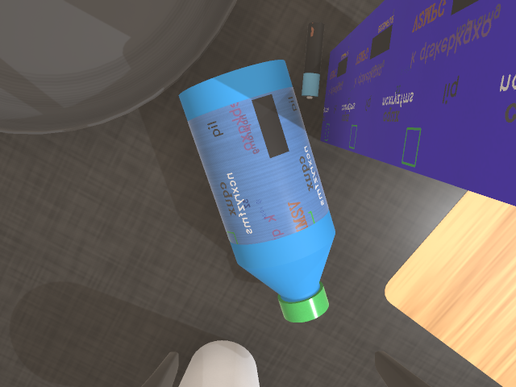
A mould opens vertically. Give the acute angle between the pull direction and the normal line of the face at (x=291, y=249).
7 degrees.
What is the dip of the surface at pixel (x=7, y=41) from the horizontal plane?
0 degrees.
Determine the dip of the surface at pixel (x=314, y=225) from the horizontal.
37 degrees.
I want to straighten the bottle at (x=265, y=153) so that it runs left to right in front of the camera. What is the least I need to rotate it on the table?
72 degrees.
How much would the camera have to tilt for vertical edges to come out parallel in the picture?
79 degrees.
